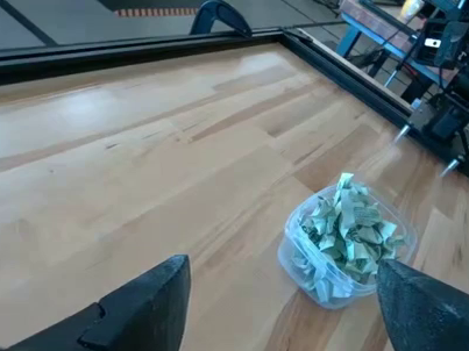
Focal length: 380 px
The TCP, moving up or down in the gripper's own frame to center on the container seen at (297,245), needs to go 7.1 centimeters down.
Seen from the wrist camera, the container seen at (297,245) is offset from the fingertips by 2.3 centimeters to the right.
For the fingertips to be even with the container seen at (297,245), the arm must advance 17.6 centimeters.
